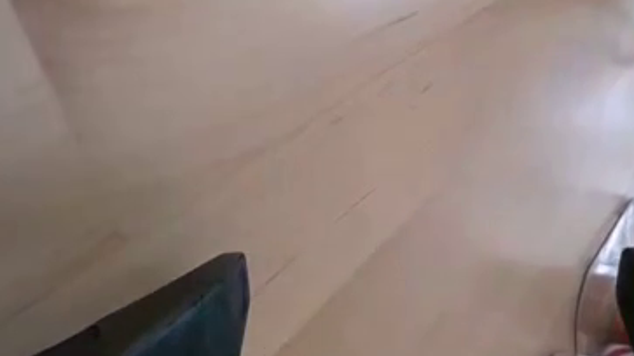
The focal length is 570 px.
Prompt: i need the depth for the point at [400, 20]
A rough figure will do.
Response: ~16 centimetres

Prompt: what is distance of the point at [308, 257] to the camera
A rough figure will do.
Response: ~15 centimetres

Prompt: The point at [206, 330] and the point at [612, 2]: how much farther off is the second one? A rough figure will do.
Response: ~23 centimetres

Prompt: dist the point at [612, 2] to the point at [531, 67]? A rough figure will do.
Response: ~13 centimetres

Prompt: How far off is the point at [545, 210] from whoever took this picture? A rough figure will do.
Response: ~27 centimetres

Prompt: Give the depth of the point at [531, 67] relative to the camera. A rough figure will do.
Response: ~24 centimetres

Prompt: From where this photo was taken, how far away is the point at [82, 25]? A rough figure will do.
Response: ~10 centimetres

